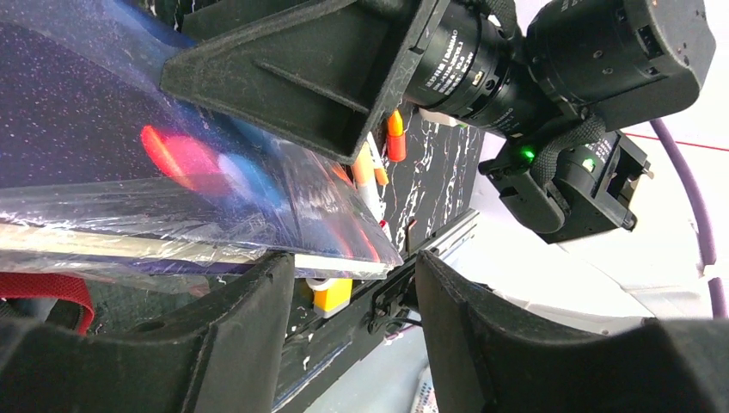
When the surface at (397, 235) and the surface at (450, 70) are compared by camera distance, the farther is the surface at (397, 235).
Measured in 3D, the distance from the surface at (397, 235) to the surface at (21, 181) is 18.6 inches.
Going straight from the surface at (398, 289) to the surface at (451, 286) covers 19.4 inches.
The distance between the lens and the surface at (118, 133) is 4.4 inches.
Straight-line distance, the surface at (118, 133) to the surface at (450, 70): 5.8 inches.
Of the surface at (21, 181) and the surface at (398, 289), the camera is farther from the surface at (398, 289).
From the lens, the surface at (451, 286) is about 3.9 inches away.
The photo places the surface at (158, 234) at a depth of 4.1 inches.
